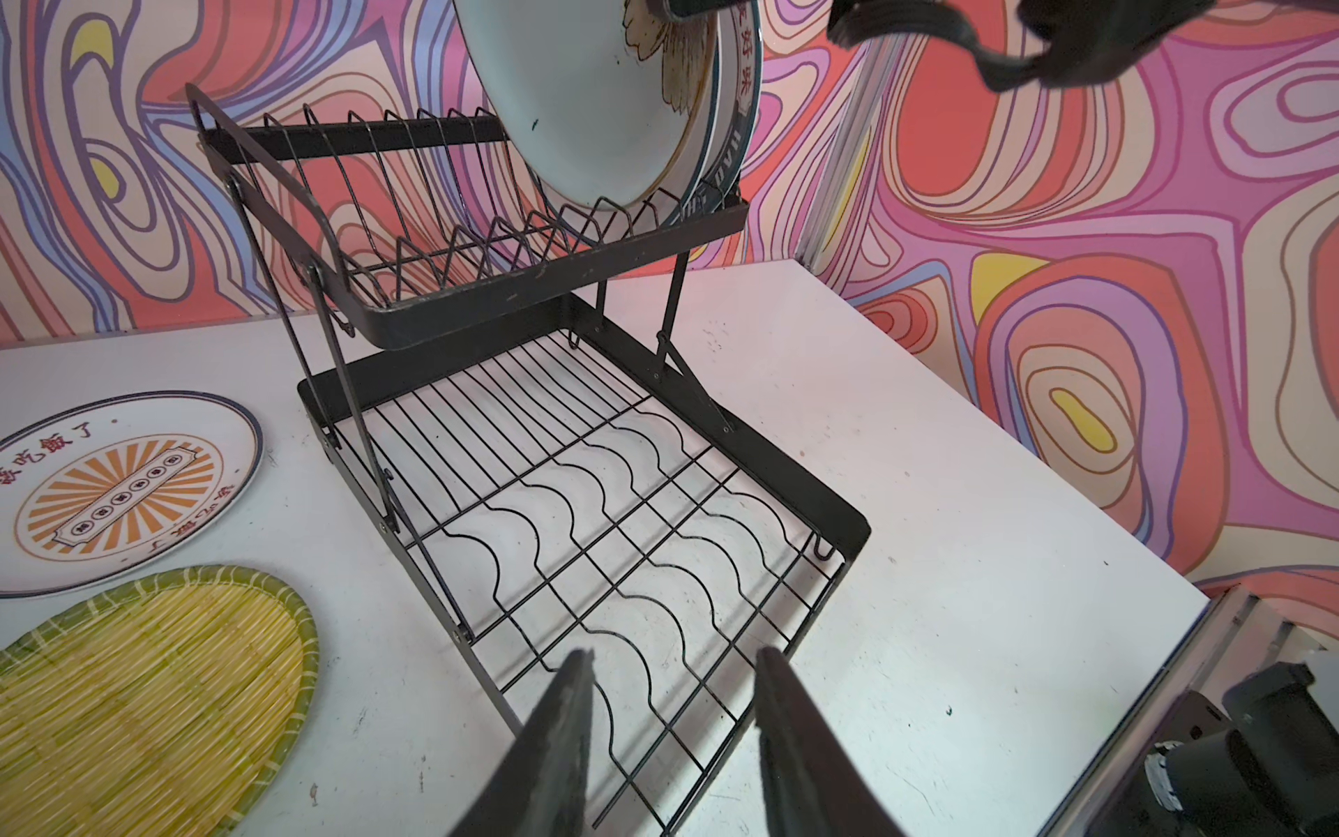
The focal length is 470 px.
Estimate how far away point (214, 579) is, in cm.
31.3
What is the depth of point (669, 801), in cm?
28.9
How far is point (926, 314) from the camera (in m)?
0.77
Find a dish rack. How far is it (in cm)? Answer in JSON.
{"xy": [583, 510], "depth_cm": 41.2}
